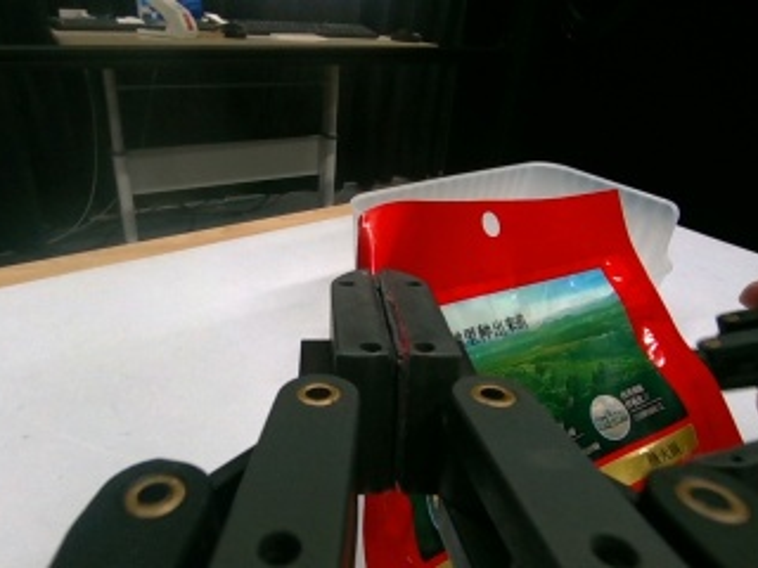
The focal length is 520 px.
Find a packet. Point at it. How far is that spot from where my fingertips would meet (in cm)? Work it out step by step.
Where the fingertips would meet: pixel (368, 318), depth ≈ 11.4 cm
Packet: pixel (531, 270), depth ≈ 16.3 cm
Forward = object depth − fingertip depth = 16.3 − 11.4 = 4.9 cm
Right of the fingertips ≈ 5.6 cm
Down from the fingertips ≈ -1.2 cm
Distance = √(forward² + right² + down²) = √(4.9² + 5.6² + (-1.2)²) = 7.5 cm
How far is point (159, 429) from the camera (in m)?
0.294
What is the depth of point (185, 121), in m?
1.749
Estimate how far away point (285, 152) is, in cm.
192.1
